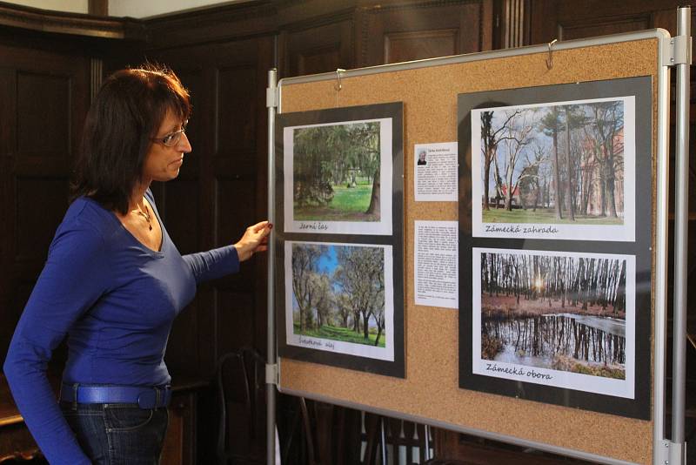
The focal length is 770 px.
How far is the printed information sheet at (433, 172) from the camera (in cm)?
189.2
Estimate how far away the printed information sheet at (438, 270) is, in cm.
189.4
